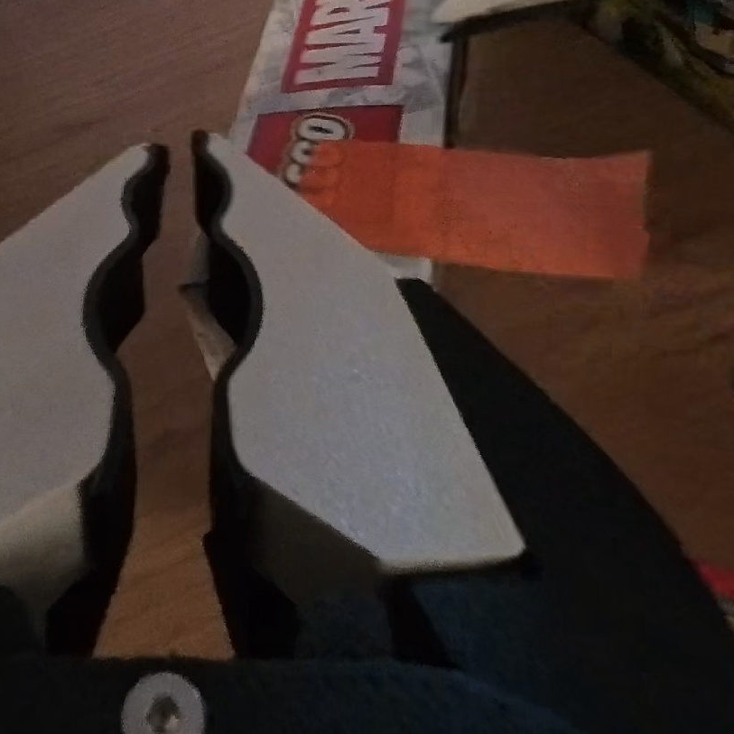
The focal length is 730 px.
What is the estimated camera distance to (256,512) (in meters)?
0.074

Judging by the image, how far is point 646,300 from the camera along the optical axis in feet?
0.969

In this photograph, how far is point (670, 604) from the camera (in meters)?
0.074

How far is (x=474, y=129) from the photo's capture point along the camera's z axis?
0.338 m

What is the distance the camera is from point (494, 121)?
1.117ft

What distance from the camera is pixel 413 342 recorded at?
0.092 m

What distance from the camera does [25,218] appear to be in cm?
32.0

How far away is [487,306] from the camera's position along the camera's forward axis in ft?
0.969

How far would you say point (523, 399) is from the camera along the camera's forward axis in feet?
0.289
